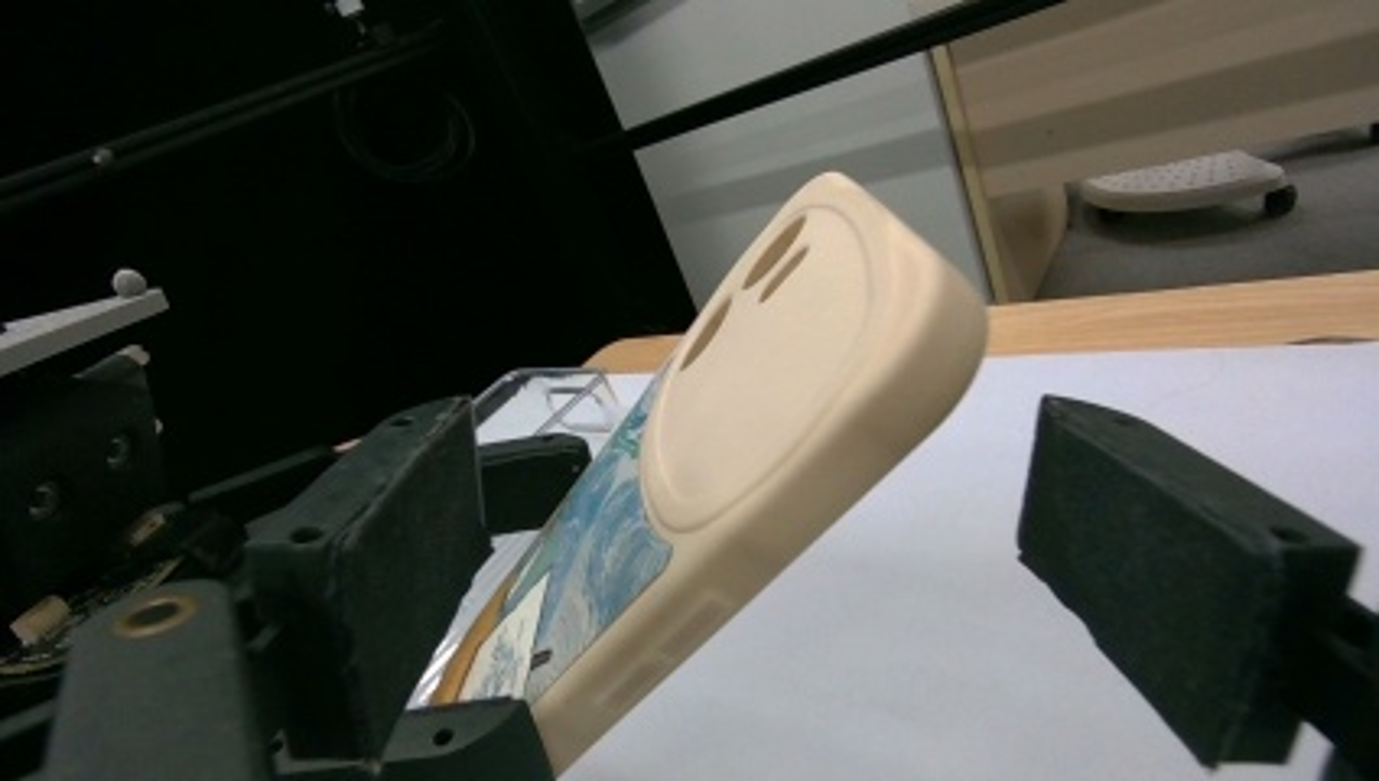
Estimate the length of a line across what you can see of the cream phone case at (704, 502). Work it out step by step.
Real span ≈ 8.6 cm
Endpoints: (534, 707), (922, 242)
Span in pixels = √((922 - 534)² + (707 - 242)²) = 606 px
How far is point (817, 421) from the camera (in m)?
0.084
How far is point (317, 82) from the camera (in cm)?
125.0
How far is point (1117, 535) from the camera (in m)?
0.074
